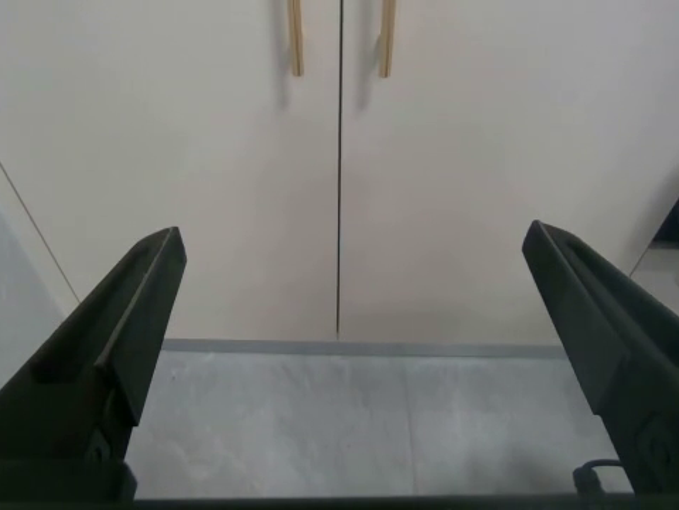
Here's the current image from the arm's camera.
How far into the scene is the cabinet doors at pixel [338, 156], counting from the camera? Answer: 51.0 centimetres
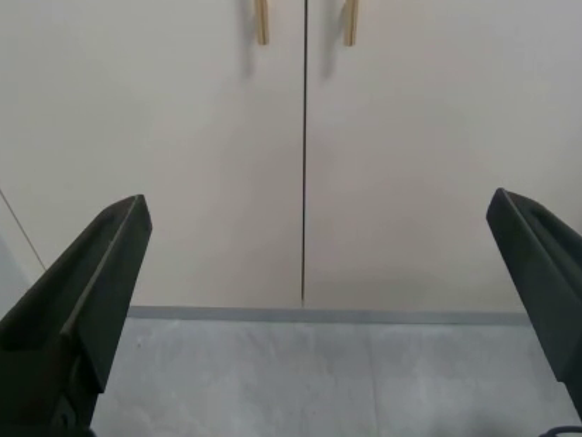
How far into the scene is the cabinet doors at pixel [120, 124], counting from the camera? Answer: 50.7 centimetres
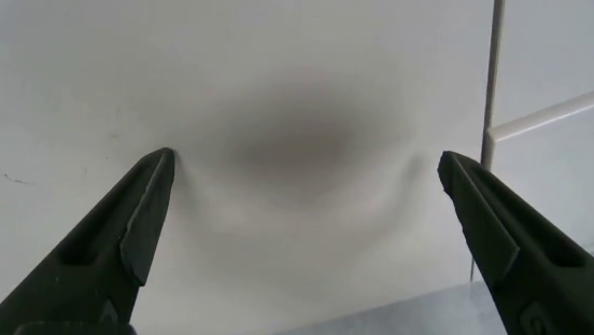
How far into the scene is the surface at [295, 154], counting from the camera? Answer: 14.0 centimetres
